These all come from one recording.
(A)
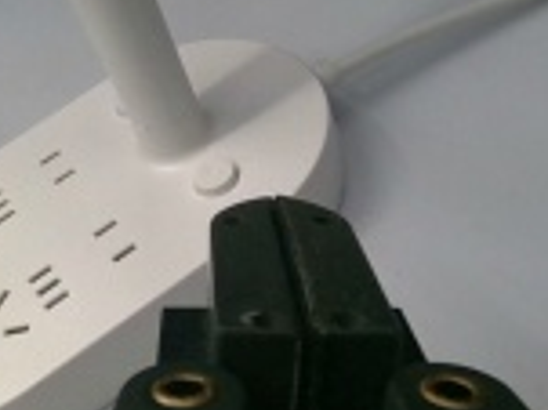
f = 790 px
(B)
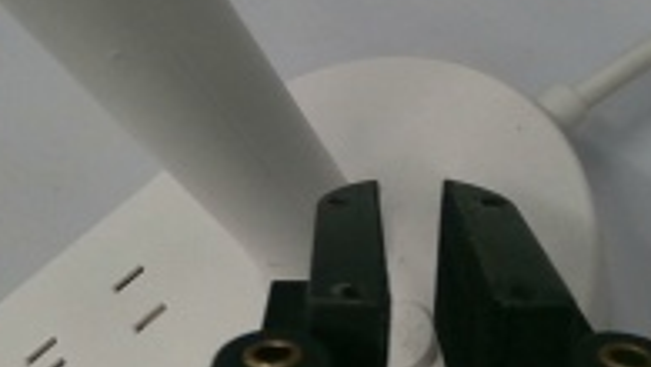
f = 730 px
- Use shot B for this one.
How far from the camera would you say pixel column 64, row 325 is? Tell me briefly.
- Looks like 16.1 centimetres.
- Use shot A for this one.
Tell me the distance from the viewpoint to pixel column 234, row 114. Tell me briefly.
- Somewhere near 26.1 centimetres.
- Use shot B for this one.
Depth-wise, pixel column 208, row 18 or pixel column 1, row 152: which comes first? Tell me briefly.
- Pixel column 208, row 18, I think.
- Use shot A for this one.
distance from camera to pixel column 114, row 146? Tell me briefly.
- About 26.5 centimetres.
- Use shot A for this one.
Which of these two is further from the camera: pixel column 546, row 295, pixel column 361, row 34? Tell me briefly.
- Probably pixel column 361, row 34.
